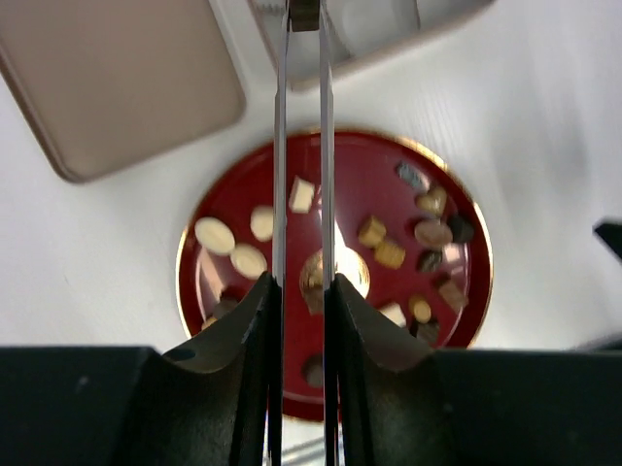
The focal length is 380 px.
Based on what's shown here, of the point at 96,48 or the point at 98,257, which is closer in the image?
the point at 96,48

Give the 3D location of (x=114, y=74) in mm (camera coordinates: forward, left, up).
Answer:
(336, 176, 143)

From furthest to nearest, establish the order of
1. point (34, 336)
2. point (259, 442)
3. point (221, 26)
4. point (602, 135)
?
1. point (34, 336)
2. point (602, 135)
3. point (221, 26)
4. point (259, 442)

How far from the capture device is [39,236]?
367 mm

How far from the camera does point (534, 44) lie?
1.124 feet

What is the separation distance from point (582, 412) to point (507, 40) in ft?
1.300

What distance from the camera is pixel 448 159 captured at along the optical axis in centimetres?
36.4

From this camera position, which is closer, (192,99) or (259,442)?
(259,442)

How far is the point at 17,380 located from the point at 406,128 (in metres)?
0.361

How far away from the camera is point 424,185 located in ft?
1.187

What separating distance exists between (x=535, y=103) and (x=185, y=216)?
13.73 inches

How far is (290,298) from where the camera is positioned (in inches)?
15.27

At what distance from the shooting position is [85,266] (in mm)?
376

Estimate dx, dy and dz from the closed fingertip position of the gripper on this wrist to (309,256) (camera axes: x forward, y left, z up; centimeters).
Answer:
(22.9, -0.1, -0.3)

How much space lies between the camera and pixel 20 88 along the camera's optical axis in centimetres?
33.5

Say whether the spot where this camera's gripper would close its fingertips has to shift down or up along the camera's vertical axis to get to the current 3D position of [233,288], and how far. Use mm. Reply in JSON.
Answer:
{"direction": "down", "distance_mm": 36}

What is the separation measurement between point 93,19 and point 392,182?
299 mm

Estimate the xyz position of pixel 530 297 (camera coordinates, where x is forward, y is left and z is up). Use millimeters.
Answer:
(401, -231, -66)

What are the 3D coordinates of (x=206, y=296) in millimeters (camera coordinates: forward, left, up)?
(382, 106, -62)

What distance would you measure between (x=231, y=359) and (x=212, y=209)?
30.6 cm

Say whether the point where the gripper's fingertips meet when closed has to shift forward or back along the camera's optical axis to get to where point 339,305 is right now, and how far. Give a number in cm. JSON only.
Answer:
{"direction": "back", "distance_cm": 3.7}

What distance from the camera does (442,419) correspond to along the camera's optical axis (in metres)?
0.038

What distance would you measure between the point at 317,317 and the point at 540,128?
0.936 feet

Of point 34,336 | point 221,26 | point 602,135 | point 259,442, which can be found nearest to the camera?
point 259,442

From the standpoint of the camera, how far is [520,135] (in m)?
0.361

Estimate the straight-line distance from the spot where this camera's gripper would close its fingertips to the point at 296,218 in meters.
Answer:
0.222

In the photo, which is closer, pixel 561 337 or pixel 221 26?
pixel 221 26
